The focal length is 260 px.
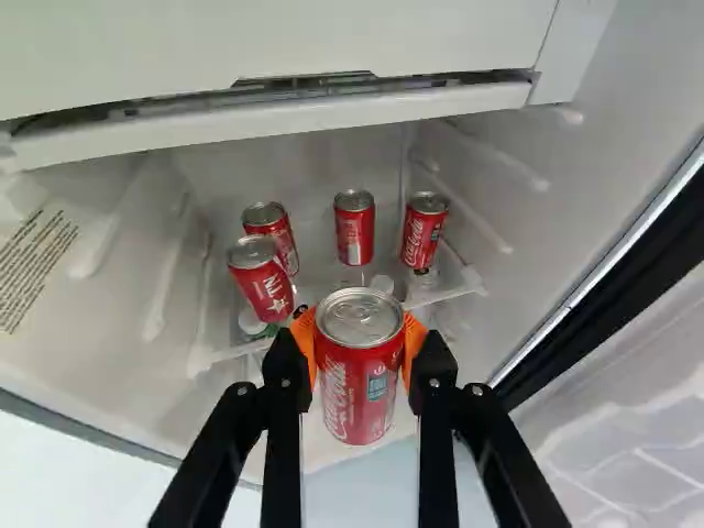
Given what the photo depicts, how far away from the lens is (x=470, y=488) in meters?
0.530

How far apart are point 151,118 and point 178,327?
0.735ft

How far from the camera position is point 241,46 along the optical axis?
0.128 m

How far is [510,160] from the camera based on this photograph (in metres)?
0.285

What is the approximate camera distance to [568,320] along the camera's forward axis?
279 mm

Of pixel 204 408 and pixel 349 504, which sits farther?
pixel 349 504

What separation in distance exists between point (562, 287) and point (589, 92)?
171 mm

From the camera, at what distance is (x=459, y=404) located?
0.403ft

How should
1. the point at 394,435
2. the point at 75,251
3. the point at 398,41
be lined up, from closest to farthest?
the point at 398,41, the point at 75,251, the point at 394,435

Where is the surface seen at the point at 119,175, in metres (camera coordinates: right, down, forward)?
(-0.232, -0.097, 0.243)

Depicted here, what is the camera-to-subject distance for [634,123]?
17.9 centimetres

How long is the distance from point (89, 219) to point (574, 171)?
0.397 meters

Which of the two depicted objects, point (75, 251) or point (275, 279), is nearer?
point (75, 251)

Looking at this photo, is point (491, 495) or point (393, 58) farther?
point (393, 58)

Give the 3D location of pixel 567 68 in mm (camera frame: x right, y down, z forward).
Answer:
(153, -158, 192)

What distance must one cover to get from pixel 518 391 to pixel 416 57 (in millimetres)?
411

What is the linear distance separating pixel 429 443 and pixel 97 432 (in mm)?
244

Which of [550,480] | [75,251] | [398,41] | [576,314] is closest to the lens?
[398,41]

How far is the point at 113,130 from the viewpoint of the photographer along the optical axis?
138 mm

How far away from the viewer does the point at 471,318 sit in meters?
0.425

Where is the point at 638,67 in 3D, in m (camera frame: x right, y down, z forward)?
(0.184, -0.141, 0.166)

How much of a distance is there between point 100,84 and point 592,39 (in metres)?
0.307

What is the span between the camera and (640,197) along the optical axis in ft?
0.620
